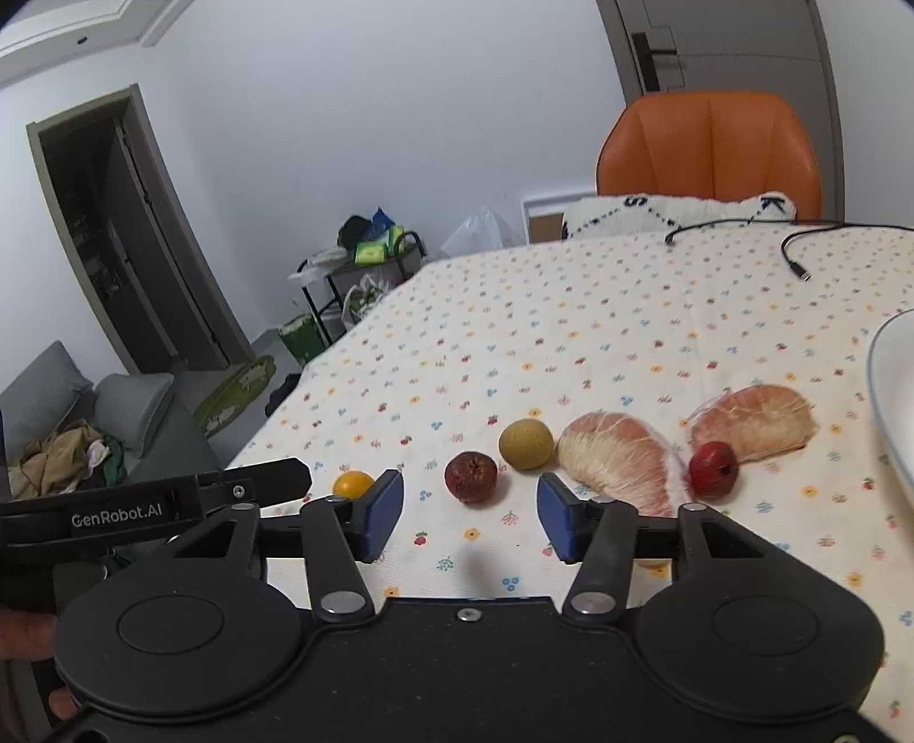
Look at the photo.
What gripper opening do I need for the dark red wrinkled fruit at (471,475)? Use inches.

1.0

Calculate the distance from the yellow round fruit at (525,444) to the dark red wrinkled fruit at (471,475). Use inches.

1.2

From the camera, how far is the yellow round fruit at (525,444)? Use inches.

8.3

